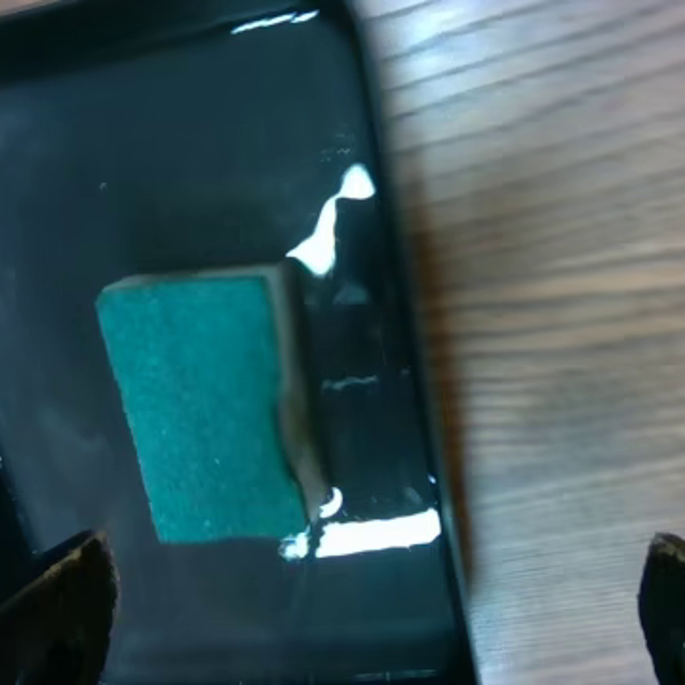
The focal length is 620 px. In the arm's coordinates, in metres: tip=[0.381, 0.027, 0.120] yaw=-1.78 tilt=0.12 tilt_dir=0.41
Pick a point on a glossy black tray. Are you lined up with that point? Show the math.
Glossy black tray: at (73, 145)
Spot straight below the gripper: (403, 326)
Error right in the picture ≈ -0.112 m
Error up in the picture ≈ 0.059 m
Picture right, in the arm's axes = (cos(yaw), sin(yaw)) = (cos(-1.78), sin(-1.78)) = (-0.208, -0.978)
Picture up, in the arm's axes = (-sin(yaw), cos(yaw)) = (0.978, -0.208)
Move = error right * picture right + error up * picture up = -0.112 * (-0.208, -0.978) + 0.059 * (0.978, -0.208) = (0.081, 0.097) m
Target = tip + move = (0.381, 0.027) + (0.081, 0.097) = (0.462, 0.124) m
Length of the move = sqrt(0.081^2 + 0.097^2) = 0.126 m
Lined up (within 0.02 m)? 0.126 >= 0.02, so no
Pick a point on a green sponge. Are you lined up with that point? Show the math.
Green sponge: at (196, 330)
Spot straight below the gripper: (403, 326)
Error right in the picture ≈ -0.062 m
Error up in the picture ≈ 0.005 m
Picture right, in the arm's axes = (cos(yaw), sin(yaw)) = (cos(-1.78), sin(-1.78)) = (-0.208, -0.978)
Picture up, in the arm's axes = (-sin(yaw), cos(yaw)) = (0.978, -0.208)
Move = error right * picture right + error up * picture up = -0.062 * (-0.208, -0.978) + 0.005 * (0.978, -0.208) = (0.018, 0.060) m
Target = tip + move = (0.381, 0.027) + (0.018, 0.060) = (0.399, 0.087) m
Length of the move = sqrt(0.018^2 + 0.060^2) = 0.063 m
Lined up (within 0.02 m)? 0.063 >= 0.02, so no
